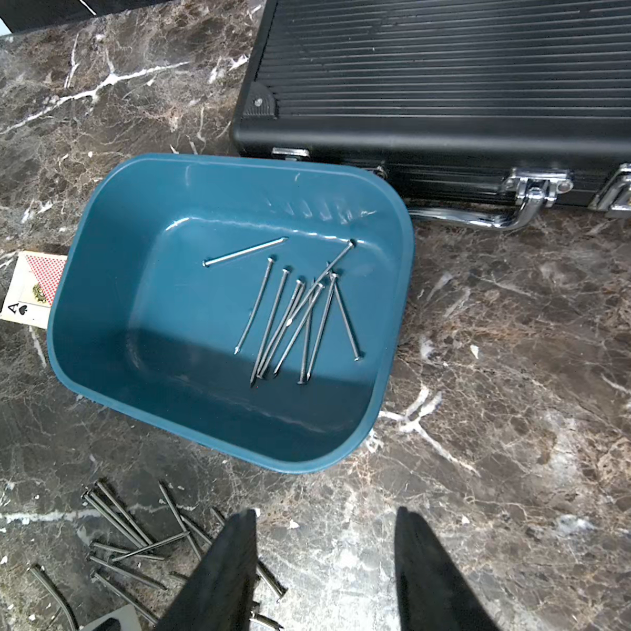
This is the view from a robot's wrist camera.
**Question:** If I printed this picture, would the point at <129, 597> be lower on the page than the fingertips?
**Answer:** Yes.

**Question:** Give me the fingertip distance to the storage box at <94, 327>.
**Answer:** I'd put it at 26.1 cm.

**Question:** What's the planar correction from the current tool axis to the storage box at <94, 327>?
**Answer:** Go 18.1 cm left and 3.9 cm down.

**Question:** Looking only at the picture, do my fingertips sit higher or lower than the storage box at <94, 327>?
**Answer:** The fingertips are lower in the picture.

